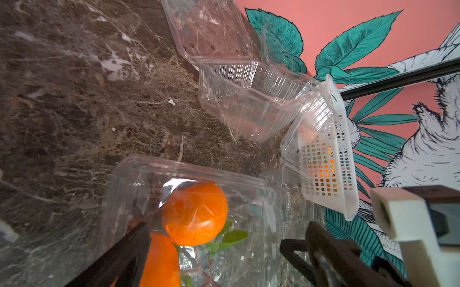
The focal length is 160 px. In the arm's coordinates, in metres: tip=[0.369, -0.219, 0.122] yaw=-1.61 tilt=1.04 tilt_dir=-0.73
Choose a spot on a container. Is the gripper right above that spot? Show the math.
Container: at (147, 181)
Spot straight below the gripper: (149, 211)
Offset right in the picture ≈ -0.005 m
Offset up in the picture ≈ 0.028 m
Picture right, in the arm's axes = (cos(yaw), sin(yaw)) = (cos(-1.61), sin(-1.61)) = (-0.039, -0.999)
Picture up, in the arm's axes = (-sin(yaw), cos(yaw)) = (0.999, -0.039)
Move = offset right * picture right + offset up * picture up = -0.005 * (-0.039, -0.999) + 0.028 * (0.999, -0.039) = (0.028, 0.004) m
Goal = tip + move = (0.369, -0.219) + (0.028, 0.004) = (0.397, -0.215) m
Distance to move = sqrt(0.028^2 + 0.004^2) = 0.028 m
Lined up (within 0.02 m)? 0.028 >= 0.02, so no
